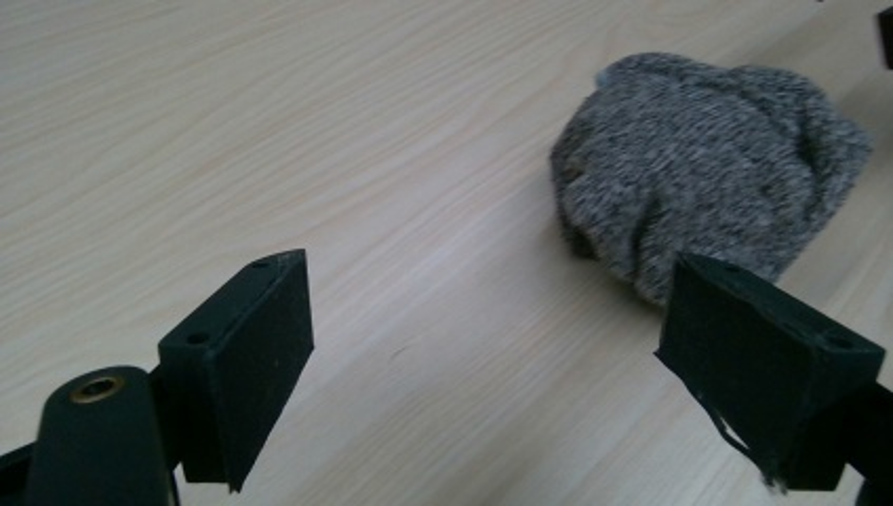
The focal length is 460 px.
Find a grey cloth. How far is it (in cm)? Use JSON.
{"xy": [710, 157], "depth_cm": 15.1}
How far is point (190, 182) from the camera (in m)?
0.23
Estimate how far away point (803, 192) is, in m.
0.15
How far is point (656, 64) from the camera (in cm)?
17.8
